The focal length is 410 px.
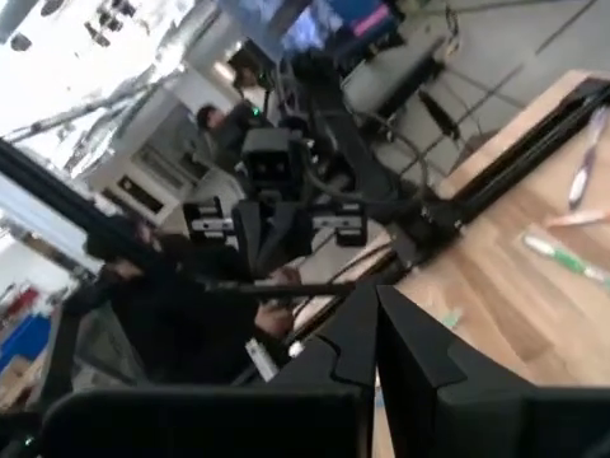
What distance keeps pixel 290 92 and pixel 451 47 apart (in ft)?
13.22

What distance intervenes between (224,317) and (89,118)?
177.05 inches

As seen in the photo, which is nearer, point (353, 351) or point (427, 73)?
point (353, 351)

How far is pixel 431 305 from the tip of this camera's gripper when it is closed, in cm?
56.1

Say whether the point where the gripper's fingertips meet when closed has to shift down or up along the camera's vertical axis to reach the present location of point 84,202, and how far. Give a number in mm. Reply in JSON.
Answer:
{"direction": "up", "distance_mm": 59}

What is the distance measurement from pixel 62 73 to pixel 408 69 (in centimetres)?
418.3

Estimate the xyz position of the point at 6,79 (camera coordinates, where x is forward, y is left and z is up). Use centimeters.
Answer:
(373.5, 255.2, 128.4)

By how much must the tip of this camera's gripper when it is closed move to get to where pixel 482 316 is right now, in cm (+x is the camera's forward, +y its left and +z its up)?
(43.4, -22.2, -9.9)

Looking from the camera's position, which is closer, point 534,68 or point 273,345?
point 273,345

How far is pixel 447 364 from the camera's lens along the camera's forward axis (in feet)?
0.21

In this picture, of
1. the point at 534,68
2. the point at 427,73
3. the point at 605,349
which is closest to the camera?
the point at 605,349

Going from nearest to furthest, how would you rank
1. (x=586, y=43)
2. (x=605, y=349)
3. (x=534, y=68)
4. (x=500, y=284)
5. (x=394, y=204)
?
(x=605, y=349) → (x=500, y=284) → (x=394, y=204) → (x=586, y=43) → (x=534, y=68)

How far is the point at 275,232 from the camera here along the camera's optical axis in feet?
1.25

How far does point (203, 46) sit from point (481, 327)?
4781mm

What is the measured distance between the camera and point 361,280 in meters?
0.77

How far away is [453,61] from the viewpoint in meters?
3.81

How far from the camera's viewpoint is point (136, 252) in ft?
2.27

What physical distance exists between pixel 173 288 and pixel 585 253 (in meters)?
0.62

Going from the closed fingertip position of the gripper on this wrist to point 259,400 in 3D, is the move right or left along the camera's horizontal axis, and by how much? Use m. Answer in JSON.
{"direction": "left", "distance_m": 0.023}

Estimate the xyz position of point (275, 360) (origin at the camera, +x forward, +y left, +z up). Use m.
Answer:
(0.793, 0.056, -0.251)

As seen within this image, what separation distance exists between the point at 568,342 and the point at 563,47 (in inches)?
110.85

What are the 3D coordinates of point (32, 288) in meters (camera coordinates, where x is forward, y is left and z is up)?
(4.144, 2.606, -0.568)

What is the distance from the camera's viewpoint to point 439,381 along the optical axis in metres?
0.06

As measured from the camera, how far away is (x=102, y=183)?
15.468 ft

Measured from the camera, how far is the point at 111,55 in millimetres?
4345

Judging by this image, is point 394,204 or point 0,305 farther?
point 0,305

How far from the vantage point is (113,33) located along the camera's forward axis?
427.4cm
